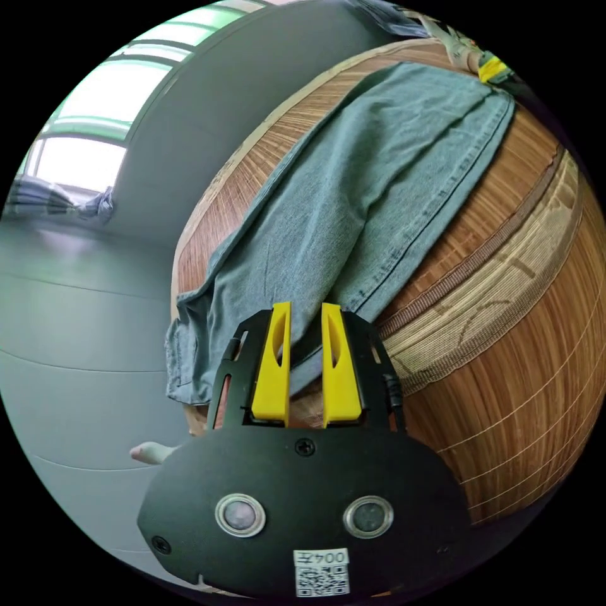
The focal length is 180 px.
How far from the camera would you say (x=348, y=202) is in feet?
0.557

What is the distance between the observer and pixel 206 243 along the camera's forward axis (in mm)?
476

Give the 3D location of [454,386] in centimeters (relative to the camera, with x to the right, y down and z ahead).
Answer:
(12.0, 6.2, 10.4)

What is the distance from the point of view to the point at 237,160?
47.5 cm

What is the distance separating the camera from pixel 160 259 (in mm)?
1194

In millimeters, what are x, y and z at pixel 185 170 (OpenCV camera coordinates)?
(-803, -926, 813)

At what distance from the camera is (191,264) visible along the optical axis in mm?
535

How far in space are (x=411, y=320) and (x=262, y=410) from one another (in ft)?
0.459

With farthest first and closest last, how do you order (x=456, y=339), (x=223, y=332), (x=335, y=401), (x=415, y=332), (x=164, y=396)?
1. (x=164, y=396)
2. (x=223, y=332)
3. (x=415, y=332)
4. (x=456, y=339)
5. (x=335, y=401)

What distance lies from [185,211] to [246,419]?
159.1 cm

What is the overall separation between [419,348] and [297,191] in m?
0.268

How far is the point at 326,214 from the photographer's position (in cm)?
17.3

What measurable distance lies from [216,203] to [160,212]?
103.0 centimetres

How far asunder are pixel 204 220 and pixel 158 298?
2.976 feet

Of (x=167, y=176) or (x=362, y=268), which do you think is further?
(x=167, y=176)

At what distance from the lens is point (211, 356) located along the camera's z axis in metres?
0.335

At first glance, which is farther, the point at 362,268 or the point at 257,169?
the point at 257,169

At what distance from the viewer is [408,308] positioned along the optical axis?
0.144 meters

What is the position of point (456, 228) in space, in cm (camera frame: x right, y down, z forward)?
(14.1, -7.3, 11.9)

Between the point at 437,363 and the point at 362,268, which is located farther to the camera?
the point at 362,268

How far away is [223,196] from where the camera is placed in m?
0.468

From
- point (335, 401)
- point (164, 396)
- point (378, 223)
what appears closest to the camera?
point (335, 401)

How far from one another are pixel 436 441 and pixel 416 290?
140mm
